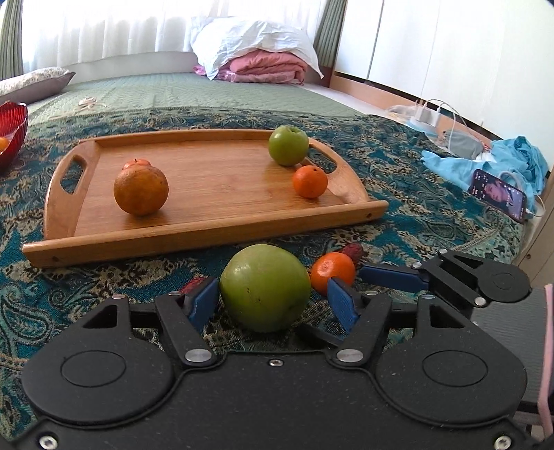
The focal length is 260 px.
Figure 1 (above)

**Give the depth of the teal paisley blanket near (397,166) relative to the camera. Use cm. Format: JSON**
{"answer_cm": 47.5}

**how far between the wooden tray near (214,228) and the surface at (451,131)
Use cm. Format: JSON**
{"answer_cm": 88.4}

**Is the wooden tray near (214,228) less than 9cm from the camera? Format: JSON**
{"answer": false}

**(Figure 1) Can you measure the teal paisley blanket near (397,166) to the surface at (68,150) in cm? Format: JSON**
{"answer_cm": 61.1}

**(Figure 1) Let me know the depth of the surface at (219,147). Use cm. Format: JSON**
{"answer_cm": 38.3}

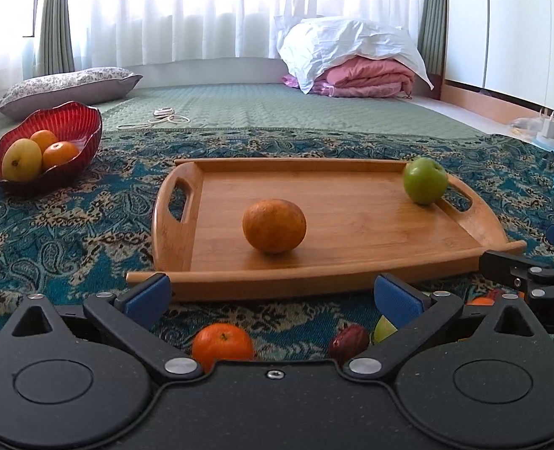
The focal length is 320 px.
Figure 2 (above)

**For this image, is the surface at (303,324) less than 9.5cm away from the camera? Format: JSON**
{"answer": false}

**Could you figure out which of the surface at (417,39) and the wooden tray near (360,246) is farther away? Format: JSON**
{"answer": "surface at (417,39)"}

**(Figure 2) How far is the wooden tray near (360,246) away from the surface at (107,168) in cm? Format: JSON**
{"answer_cm": 39.7}

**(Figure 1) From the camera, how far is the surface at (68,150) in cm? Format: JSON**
{"answer_cm": 31.4}

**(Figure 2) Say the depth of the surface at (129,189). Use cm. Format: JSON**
{"answer_cm": 36.9}

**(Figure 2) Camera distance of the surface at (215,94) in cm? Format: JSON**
{"answer_cm": 124.8}

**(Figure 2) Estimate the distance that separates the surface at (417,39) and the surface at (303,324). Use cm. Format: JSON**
{"answer_cm": 195.3}

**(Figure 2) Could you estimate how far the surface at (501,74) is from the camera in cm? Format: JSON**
{"answer_cm": 104.5}

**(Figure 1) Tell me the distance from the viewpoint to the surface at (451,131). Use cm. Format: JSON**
{"answer_cm": 70.9}

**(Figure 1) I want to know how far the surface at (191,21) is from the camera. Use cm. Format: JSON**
{"answer_cm": 117.0}

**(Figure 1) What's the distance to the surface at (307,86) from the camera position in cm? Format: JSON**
{"answer_cm": 139.5}

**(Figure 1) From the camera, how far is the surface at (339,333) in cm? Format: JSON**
{"answer_cm": 16.5}

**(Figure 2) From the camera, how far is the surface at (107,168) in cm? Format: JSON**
{"answer_cm": 44.5}

